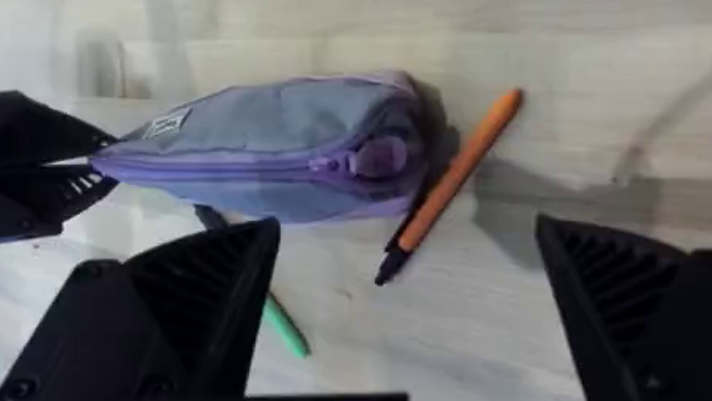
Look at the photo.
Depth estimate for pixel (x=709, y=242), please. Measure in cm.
25.0

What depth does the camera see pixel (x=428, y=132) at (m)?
0.326

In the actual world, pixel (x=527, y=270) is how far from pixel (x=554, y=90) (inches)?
3.8

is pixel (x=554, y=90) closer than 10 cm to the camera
no

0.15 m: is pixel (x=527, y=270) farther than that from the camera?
yes

